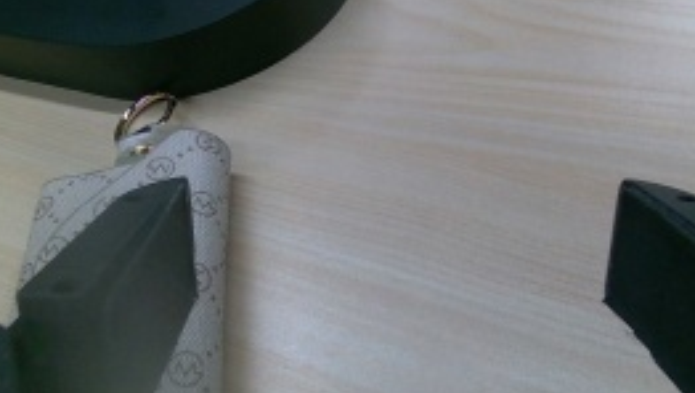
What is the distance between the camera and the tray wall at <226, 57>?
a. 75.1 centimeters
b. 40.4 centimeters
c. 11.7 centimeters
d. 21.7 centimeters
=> d.
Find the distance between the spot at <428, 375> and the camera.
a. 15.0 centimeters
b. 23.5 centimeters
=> a.
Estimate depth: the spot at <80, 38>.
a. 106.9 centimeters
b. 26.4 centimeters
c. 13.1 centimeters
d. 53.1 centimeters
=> b.
